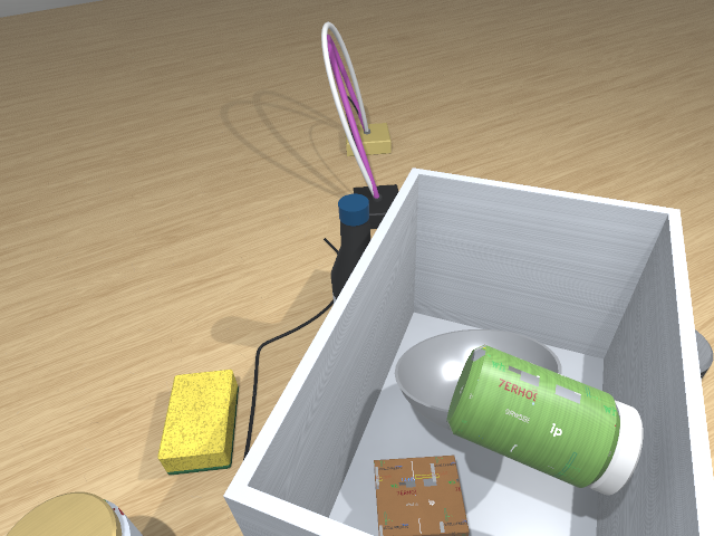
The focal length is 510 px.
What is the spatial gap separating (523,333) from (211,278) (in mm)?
453

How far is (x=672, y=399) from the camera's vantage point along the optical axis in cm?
35.1

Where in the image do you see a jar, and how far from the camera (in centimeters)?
(546, 421), 33.2 centimeters

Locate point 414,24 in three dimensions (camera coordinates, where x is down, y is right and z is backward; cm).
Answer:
(-78.0, 18.4, -161.7)

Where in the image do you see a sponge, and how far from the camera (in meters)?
(200,423), 0.537 meters

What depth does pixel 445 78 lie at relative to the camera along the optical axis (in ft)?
4.20

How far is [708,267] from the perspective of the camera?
72.8 centimetres

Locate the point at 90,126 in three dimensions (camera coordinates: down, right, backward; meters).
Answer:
(-0.328, -0.618, -1.174)

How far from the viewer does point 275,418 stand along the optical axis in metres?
0.33

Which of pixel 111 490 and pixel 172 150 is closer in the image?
pixel 111 490

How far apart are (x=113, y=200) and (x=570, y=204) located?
79.6cm

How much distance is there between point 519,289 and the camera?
1.949ft

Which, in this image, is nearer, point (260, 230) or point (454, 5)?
point (260, 230)

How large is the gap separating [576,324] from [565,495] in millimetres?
193

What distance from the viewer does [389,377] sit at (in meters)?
0.61

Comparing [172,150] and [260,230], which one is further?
[172,150]

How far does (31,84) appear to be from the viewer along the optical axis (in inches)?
54.78

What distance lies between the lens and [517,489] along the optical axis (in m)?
0.50

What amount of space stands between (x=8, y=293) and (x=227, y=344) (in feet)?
1.22
